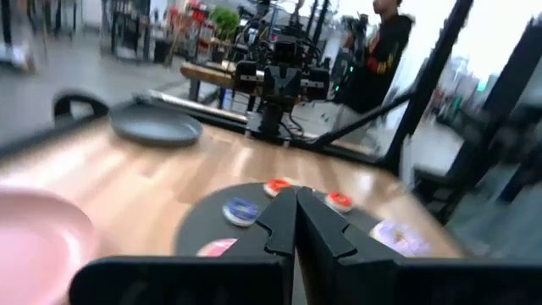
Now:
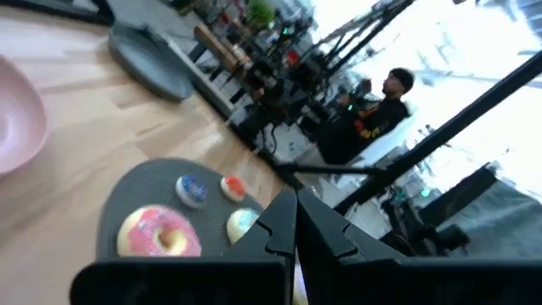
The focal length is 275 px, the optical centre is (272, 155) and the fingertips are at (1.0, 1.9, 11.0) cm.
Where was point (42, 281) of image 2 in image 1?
out of view
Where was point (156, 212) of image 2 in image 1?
[214, 247]
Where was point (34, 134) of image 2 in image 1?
[86, 238]
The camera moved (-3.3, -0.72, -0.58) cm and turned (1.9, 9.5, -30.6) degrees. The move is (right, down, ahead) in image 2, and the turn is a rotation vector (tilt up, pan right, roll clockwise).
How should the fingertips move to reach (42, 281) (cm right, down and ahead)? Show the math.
Match in image 1: out of view, so can't triangulate
Estimated depth ≈ 19.4 cm
Right of the camera ≈ -16.4 cm
Down from the camera ≈ 9.0 cm
Offset = (right, down, depth) − fingertips = (-16.4, 9.0, 19.4) − (1.0, 1.9, 11.0) = (-17.4, 7.1, 8.4) cm
Would closing now pinch that exact spot? no
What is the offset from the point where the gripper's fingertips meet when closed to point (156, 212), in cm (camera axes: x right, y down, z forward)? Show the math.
Match in image 1: (214, 247)
Lens distortion: small
Without the rotation = (214, 247) rotated by (-1.9, -9.5, 30.6) degrees = (120, 205)
Shift in x = 120 − 156 = -36 px
Pixels from centre = 120 − 272 = -152 px
Depth = (focal length × move right − pixels from centre × move ahead) / shift = (275 × (-3.3) − (-152) × (-0.58)) / (-36) = (-907.5 − 88.16) / (-36) = -995.66 / (-36) = 27.7 cm
Right of the camera = (x − centre x) × depth / focal length = (156 − 272) × 27.7 / 275 = -11.7 cm
Down from the camera = (y − centre y) × depth / focal length = (212 − 155) × 27.7 / 275 = 5.7 cm
Offset = (right, down, depth) − fingertips = (-11.7, 5.7, 27.7) − (1.0, 1.9, 11.0) = (-12.7, 3.8, 16.7) cm
Would closing now pinch that exact spot? no
